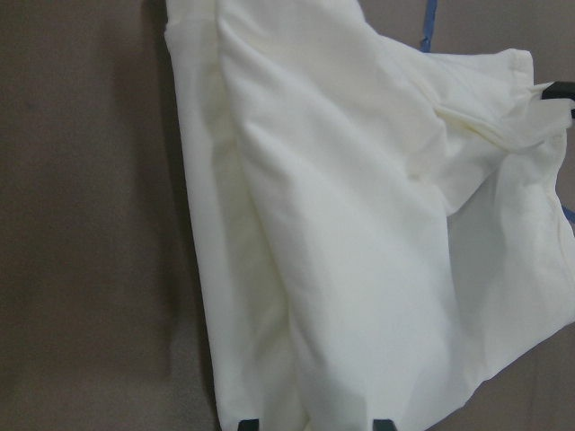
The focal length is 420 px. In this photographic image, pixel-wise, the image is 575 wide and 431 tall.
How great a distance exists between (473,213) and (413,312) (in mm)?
119

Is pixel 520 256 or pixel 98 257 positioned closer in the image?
pixel 98 257

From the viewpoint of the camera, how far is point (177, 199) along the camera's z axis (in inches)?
6.99

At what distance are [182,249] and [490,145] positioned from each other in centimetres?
20.5

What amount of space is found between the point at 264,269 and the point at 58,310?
7.8cm

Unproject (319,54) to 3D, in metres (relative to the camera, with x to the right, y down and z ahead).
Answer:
(0.014, -0.071, 0.182)

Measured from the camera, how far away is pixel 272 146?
161mm

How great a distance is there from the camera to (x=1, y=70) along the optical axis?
141 mm

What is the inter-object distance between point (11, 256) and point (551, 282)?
1.100 ft

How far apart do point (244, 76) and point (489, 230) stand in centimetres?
21.2

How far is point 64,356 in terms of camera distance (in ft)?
0.502

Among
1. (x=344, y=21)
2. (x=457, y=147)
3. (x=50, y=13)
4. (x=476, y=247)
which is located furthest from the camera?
(x=476, y=247)

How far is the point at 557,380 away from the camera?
1.280ft

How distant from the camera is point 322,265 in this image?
16.1cm

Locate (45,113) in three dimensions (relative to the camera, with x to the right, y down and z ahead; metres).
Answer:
(-0.087, -0.037, 0.149)

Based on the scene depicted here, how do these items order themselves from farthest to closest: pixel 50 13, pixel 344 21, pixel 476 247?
pixel 476 247 > pixel 344 21 > pixel 50 13

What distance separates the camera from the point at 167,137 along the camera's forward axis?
0.175m

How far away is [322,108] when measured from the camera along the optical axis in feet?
0.591

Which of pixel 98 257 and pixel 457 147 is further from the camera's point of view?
pixel 457 147

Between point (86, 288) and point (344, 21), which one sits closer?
point (86, 288)

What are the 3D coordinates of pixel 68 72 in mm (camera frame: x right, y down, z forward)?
(-81, -54, 153)

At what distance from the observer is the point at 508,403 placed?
1.111 feet

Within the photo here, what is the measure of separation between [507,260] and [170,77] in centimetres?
25.4
